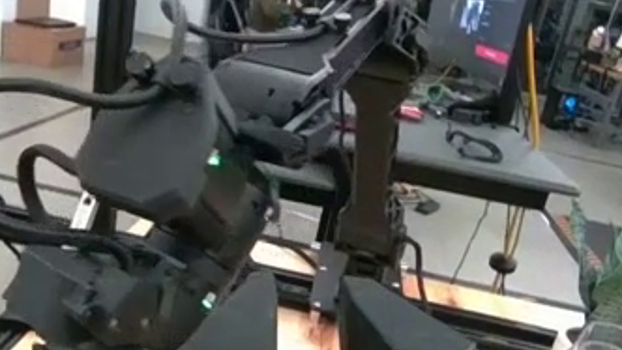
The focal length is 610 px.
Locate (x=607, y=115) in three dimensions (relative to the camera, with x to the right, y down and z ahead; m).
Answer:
(2.699, -0.544, 5.811)

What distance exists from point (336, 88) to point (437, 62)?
1061mm

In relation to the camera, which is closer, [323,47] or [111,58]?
[323,47]

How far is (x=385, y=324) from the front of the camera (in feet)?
0.271

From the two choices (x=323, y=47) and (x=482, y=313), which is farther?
(x=482, y=313)

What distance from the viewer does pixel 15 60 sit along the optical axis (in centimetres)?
548.5

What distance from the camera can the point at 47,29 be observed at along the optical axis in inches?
213.90

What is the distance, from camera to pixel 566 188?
3.718 ft

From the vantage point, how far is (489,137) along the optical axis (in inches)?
54.96

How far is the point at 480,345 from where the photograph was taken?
80.7 cm

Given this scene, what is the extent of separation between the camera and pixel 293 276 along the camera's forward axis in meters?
0.852

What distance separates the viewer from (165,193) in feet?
0.880

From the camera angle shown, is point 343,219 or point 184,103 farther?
point 343,219

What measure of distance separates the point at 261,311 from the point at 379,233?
67.5 centimetres

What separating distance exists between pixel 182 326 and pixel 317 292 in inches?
20.12

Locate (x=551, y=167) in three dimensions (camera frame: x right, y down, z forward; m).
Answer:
(0.470, -0.014, 1.240)

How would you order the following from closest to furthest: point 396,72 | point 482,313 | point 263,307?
point 263,307
point 396,72
point 482,313

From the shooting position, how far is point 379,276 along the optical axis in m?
0.802

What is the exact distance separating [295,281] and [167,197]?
0.603m

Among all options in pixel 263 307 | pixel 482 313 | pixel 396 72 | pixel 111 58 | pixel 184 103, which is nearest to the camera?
pixel 263 307

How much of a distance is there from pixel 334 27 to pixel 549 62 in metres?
5.741

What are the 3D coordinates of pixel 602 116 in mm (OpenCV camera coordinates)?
(2664, -530, 5843)
